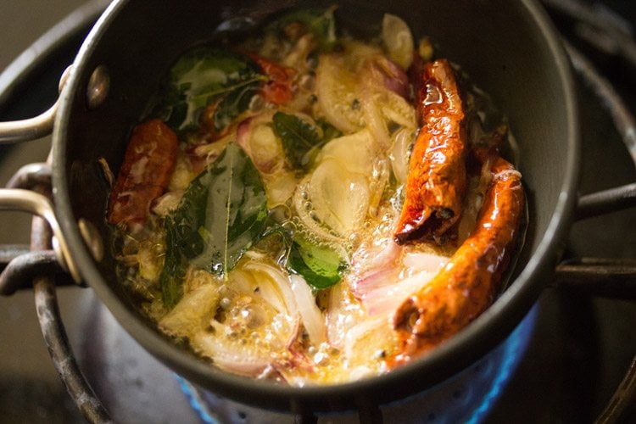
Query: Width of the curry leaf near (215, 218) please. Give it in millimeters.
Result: ~21 mm
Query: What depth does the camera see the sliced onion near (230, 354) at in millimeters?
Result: ~246 mm
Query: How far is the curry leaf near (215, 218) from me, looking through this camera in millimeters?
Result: ~263 mm
